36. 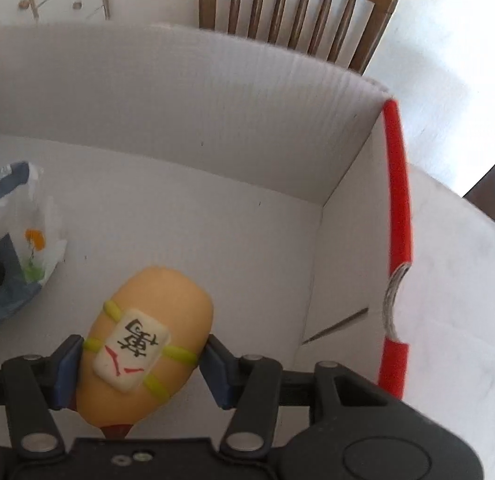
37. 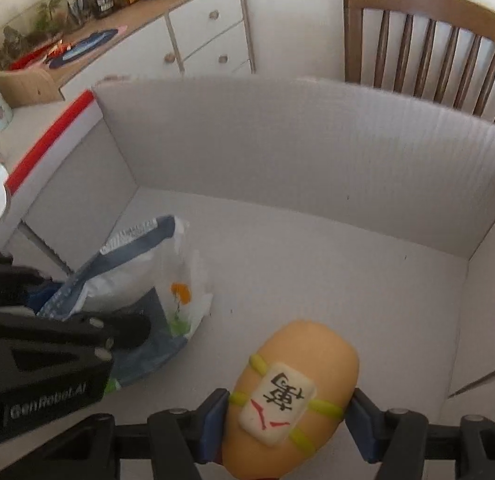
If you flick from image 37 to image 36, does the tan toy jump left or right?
Left
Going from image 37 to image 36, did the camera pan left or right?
Right
